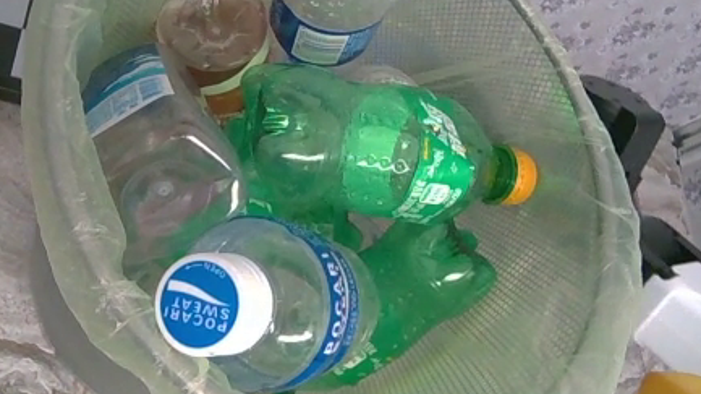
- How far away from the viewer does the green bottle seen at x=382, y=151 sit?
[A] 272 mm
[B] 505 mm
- [A]
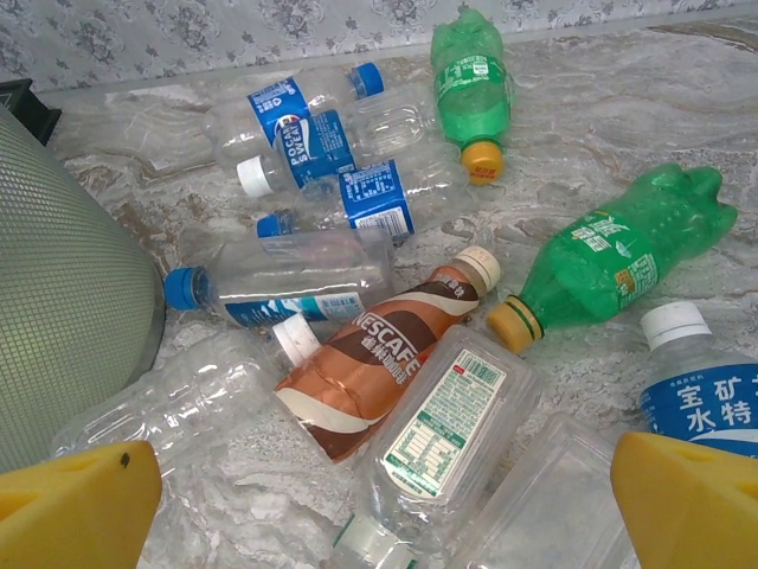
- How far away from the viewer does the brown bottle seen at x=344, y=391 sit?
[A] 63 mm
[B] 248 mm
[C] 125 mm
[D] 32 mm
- [B]
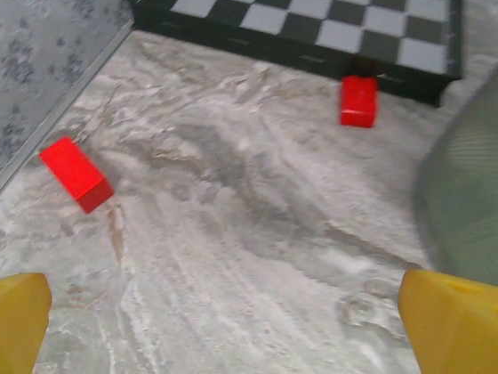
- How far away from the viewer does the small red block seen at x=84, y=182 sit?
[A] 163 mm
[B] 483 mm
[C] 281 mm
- [C]
